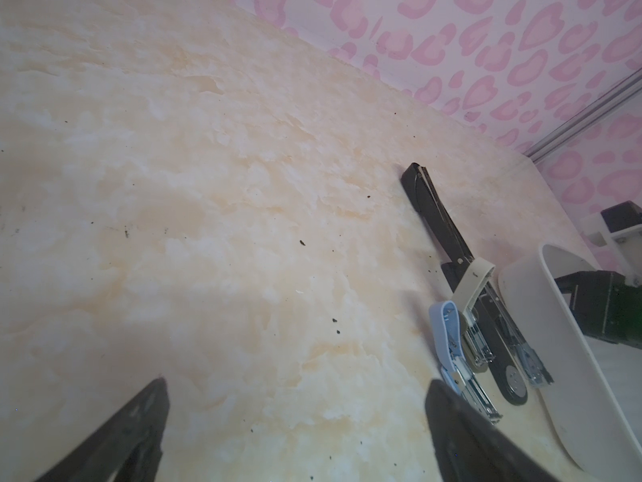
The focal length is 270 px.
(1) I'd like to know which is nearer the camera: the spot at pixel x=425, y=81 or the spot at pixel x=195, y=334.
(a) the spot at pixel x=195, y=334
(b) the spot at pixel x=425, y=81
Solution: (a)
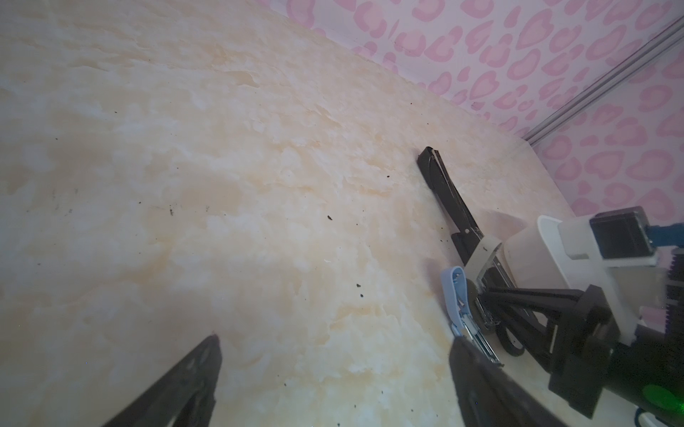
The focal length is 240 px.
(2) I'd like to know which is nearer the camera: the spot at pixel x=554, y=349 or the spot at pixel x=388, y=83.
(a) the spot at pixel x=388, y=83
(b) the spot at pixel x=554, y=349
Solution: (b)
